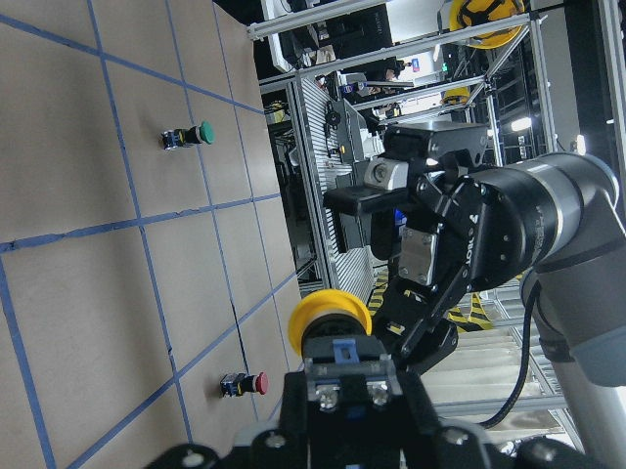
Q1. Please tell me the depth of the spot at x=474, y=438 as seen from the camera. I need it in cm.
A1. 11.2 cm.

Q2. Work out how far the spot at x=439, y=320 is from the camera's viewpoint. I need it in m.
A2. 0.263 m.

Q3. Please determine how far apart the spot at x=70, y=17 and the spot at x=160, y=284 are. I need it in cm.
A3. Just about 37.9 cm.

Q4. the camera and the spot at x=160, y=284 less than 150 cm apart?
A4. yes

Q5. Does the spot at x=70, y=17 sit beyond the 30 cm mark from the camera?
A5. yes

